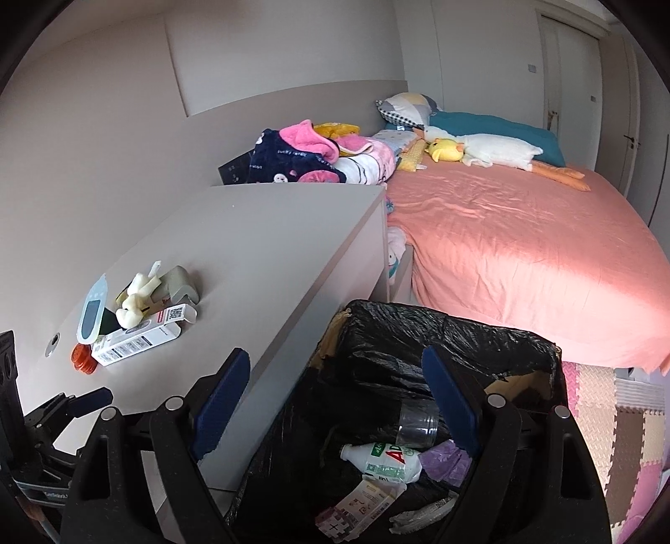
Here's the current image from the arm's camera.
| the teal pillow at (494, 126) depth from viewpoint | 49 inches. |
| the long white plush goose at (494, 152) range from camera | 44 inches. |
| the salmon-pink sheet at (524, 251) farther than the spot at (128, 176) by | 10 inches. |
